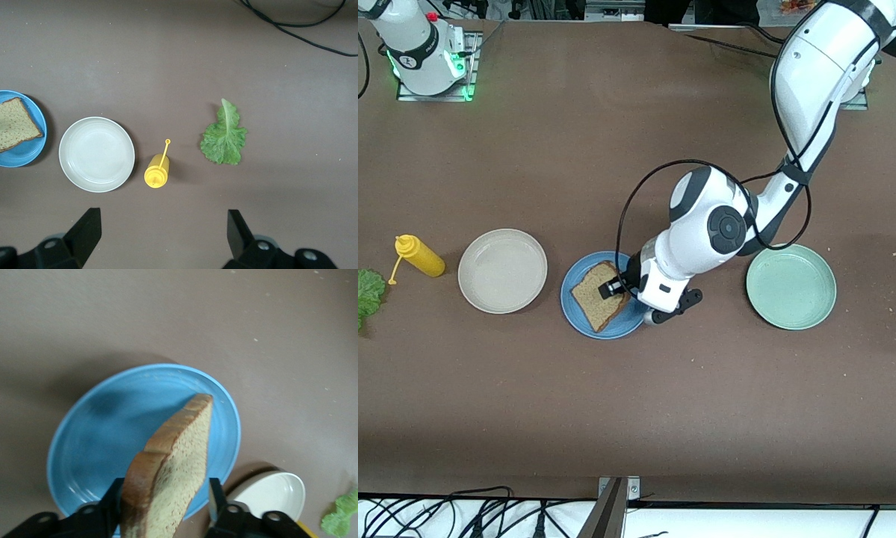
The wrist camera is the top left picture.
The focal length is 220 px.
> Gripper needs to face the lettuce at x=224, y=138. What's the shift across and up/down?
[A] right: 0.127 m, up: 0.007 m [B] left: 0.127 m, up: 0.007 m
A
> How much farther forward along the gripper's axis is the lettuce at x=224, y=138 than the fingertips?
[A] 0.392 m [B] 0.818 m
A
